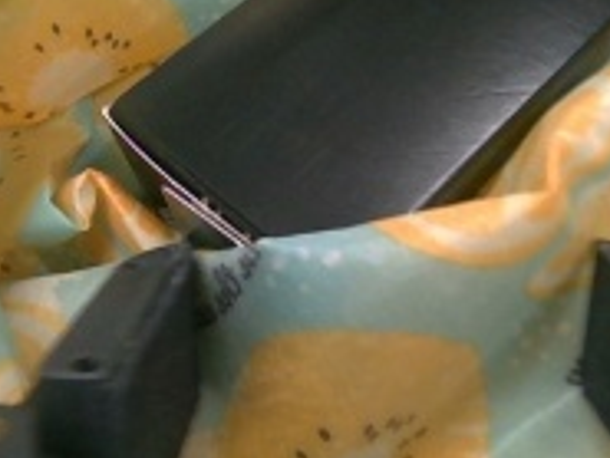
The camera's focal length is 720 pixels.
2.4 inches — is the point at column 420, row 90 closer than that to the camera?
nope
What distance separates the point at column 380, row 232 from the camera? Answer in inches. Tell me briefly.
3.7 inches.
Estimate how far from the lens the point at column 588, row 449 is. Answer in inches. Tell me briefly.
Somewhere near 3.6 inches.
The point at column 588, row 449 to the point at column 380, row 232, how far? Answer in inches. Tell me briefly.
Approximately 1.5 inches.
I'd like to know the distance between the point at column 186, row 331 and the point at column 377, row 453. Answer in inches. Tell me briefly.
Looks like 1.4 inches.
